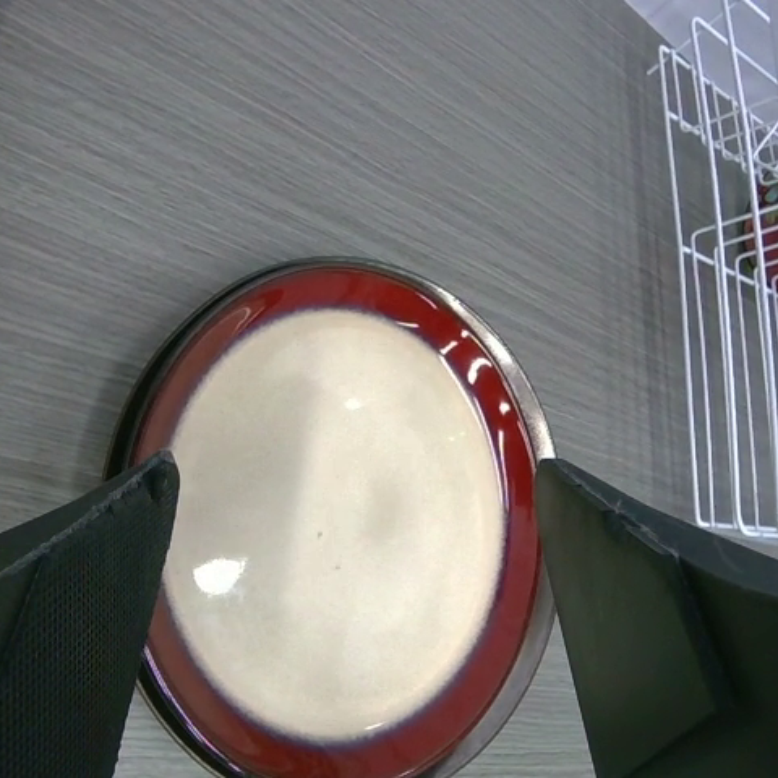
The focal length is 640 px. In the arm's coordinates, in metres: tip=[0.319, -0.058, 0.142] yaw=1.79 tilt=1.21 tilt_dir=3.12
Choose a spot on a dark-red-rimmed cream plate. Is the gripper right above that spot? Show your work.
Dark-red-rimmed cream plate: pixel (354, 615)
Going straight down, the gripper lands at: (210, 504)
Error right in the image ≈ 0.067 m
Error up in the image ≈ -0.043 m
Image right, in the arm's axes = (cos(yaw), sin(yaw)) = (cos(1.79), sin(1.79)) = (-0.217, 0.976)
Image up, in the arm's axes = (-sin(yaw), cos(yaw)) = (-0.976, -0.217)
Move = error right · image right + error up · image up = 0.067 · (-0.217, 0.976) + (-0.043) · (-0.976, -0.217) = (0.027, 0.075) m
Target = tip + move = (0.319, -0.058) + (0.027, 0.075) = (0.346, 0.017) m
Distance to move = √(0.027² + 0.075²) = 0.080 m
Lined up (within 0.02 m)? 0.080 ≥ 0.02, so no
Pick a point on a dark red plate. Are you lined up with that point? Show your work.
Dark red plate: pixel (430, 741)
Going straight down, the gripper lands at: (210, 504)
Error right in the image ≈ 0.091 m
Error up in the image ≈ -0.090 m
Image right, in the arm's axes = (cos(yaw), sin(yaw)) = (cos(1.79), sin(1.79)) = (-0.217, 0.976)
Image up, in the arm's axes = (-sin(yaw), cos(yaw)) = (-0.976, -0.217)
Move = error right · image right + error up · image up = 0.091 · (-0.217, 0.976) + (-0.090) · (-0.976, -0.217) = (0.068, 0.108) m
Target = tip + move = (0.319, -0.058) + (0.068, 0.108) = (0.387, 0.050) m
Distance to move = √(0.068² + 0.108²) = 0.128 m
Lined up (within 0.02 m)? 0.128 ≥ 0.02, so no
